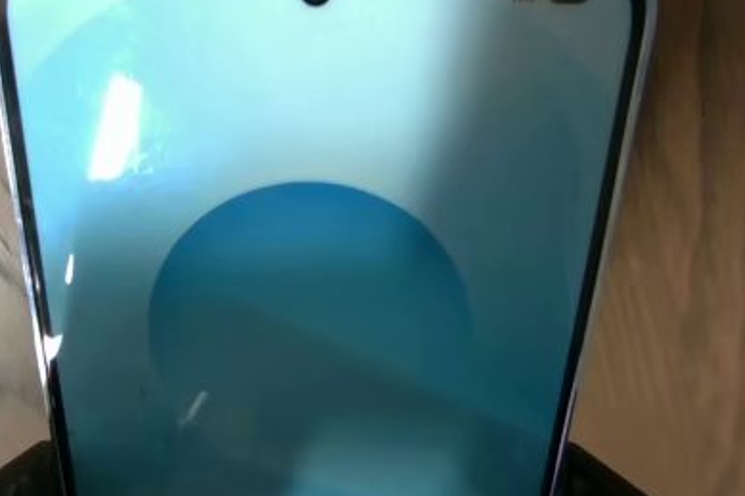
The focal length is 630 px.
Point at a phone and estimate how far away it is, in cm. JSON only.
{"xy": [316, 108], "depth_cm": 7.2}
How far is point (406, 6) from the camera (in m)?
0.068
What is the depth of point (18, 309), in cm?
18.8
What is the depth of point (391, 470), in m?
0.089
